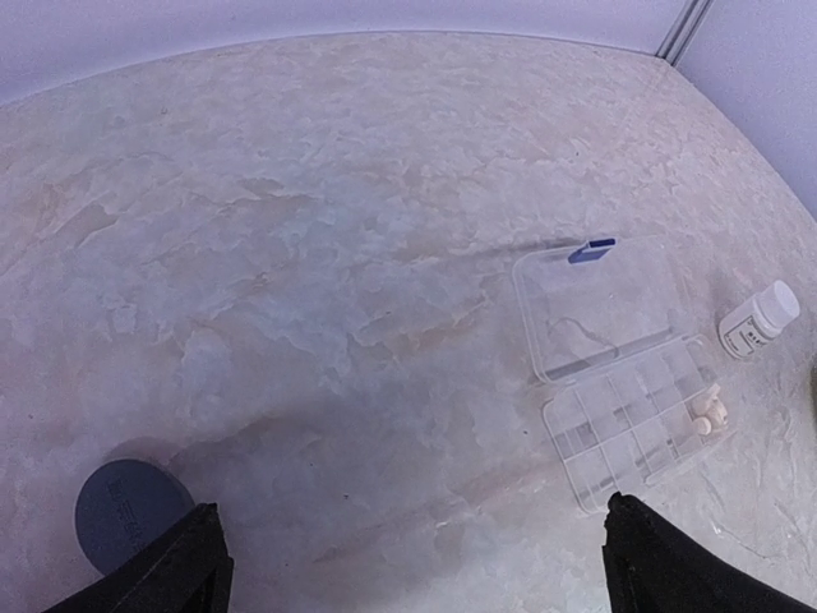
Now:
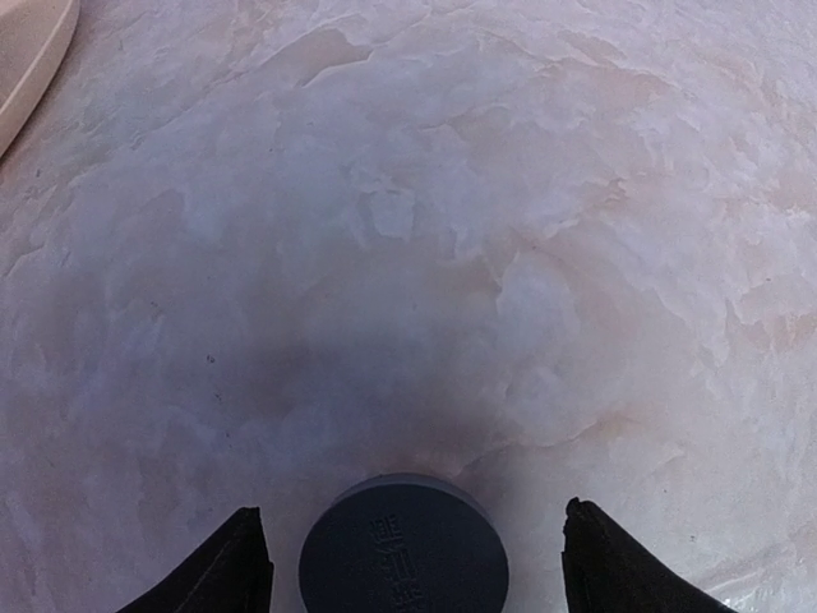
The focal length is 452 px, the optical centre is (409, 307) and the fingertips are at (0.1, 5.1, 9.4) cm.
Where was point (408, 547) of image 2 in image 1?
[130, 500]
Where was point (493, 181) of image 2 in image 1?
[181, 291]
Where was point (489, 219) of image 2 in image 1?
[177, 313]
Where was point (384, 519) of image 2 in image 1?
[115, 482]
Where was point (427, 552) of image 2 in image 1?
[139, 500]
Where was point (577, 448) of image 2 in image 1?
[238, 441]
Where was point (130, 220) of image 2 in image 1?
out of view
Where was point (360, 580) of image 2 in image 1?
[106, 523]
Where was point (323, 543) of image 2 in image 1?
[84, 505]
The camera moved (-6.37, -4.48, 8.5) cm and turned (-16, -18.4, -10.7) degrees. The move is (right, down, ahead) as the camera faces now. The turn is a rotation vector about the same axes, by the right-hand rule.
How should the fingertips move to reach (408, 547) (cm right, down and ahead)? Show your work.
In image 1: (130, 500)
Lens distortion: large, but it mostly cancels out here
With the camera's turn undone = (130, 500) rotated by (16, 18.4, 10.7) degrees = (298, 316)
Shift in y = 316 - 547 = -231 px
Pixels from centre = 316 - 307 = 9 px
Depth = (focal length * move down - pixels from centre * move ahead) / shift = (452 * (-4.48) - 9 * 8.5) / (-231) = (-2024.96 - 76.5) / (-231) = -2101.46 / (-231) = 9.1 cm
Right of the camera: about 0.0 cm
Down from the camera: about 5.3 cm
From the fingertips = (right, down, depth) - fingertips = (0.0, 5.3, 9.1) - (0.1, 5.1, 9.4) = (-0.1, 0.2, -0.3) cm
Would closing now pinch that exact spot? yes
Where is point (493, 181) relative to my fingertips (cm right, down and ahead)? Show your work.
In image 1: (181, 291)
Lens distortion: too large to triangulate
Depth by eye: about 13.8 cm
Right of the camera: about 2.6 cm
Down from the camera: about -4.0 cm
From the fingertips = (right, down, depth) - fingertips = (2.6, -4.0, 13.8) - (0.1, 5.1, 9.4) = (2.5, -9.1, 4.4) cm
Would closing now pinch that exact spot? no
